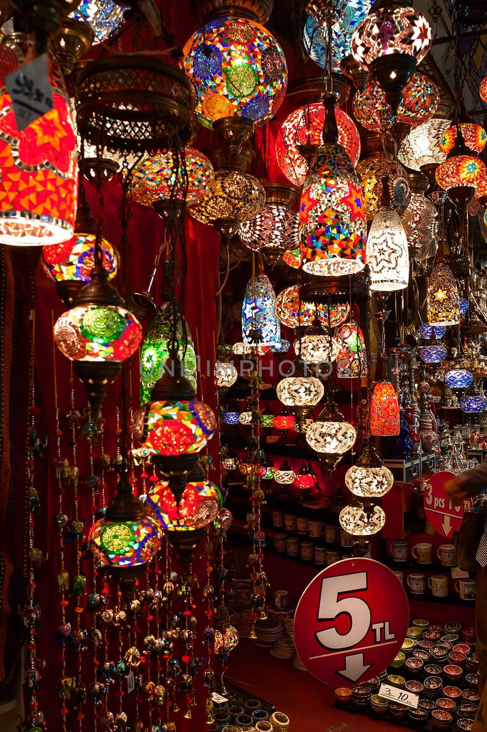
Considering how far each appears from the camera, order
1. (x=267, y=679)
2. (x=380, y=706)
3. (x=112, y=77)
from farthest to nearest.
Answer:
(x=267, y=679) > (x=380, y=706) > (x=112, y=77)

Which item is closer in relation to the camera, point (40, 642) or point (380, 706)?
point (40, 642)

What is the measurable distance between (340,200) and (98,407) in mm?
578

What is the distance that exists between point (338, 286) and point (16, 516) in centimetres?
103

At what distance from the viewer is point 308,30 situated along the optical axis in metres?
1.63

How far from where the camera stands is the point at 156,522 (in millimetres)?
933

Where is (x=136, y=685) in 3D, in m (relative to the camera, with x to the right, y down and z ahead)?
(-0.33, 0.97, 1.66)

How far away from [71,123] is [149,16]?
36cm

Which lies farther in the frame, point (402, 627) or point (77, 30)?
point (402, 627)

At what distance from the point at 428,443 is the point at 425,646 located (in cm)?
126

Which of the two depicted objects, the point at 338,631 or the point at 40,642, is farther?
the point at 338,631

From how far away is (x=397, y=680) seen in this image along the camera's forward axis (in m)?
3.16

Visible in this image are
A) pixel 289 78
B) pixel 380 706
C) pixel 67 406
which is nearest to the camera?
pixel 67 406

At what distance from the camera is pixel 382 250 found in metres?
1.47

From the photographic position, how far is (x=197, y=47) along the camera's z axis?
45.5 inches

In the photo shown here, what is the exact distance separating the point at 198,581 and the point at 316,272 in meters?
1.37

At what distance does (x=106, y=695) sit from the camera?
61.7 inches

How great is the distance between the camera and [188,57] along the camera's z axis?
3.83 feet

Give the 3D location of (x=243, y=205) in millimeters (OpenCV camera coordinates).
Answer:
(1, -387, 1314)

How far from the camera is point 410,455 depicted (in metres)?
3.61

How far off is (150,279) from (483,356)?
379cm

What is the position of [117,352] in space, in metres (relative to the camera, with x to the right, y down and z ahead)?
(-0.19, -0.02, 0.80)

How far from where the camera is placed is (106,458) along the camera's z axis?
1.55 m
